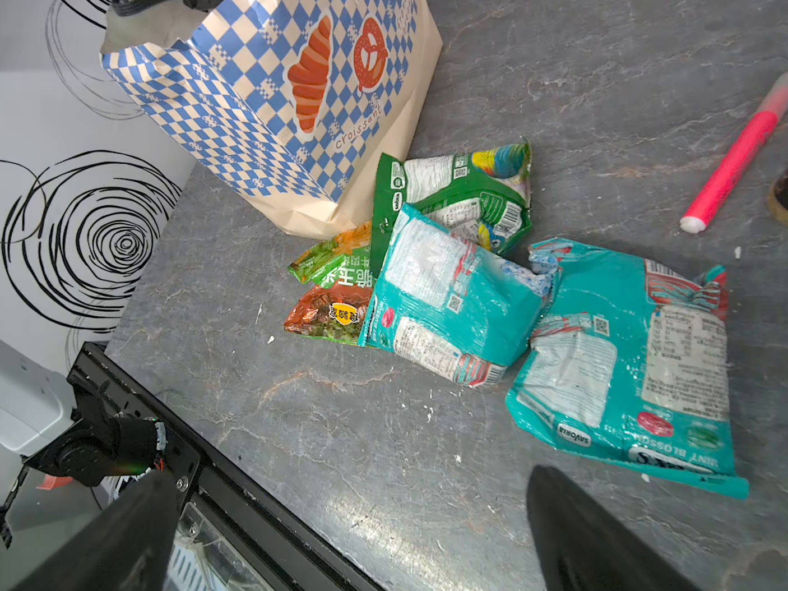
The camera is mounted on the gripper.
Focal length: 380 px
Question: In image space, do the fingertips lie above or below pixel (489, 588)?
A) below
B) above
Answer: B

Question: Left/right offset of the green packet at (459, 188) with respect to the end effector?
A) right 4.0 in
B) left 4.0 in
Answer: A

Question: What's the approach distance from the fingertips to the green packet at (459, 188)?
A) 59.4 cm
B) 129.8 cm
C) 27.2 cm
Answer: C

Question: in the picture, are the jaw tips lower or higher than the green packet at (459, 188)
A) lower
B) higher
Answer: A

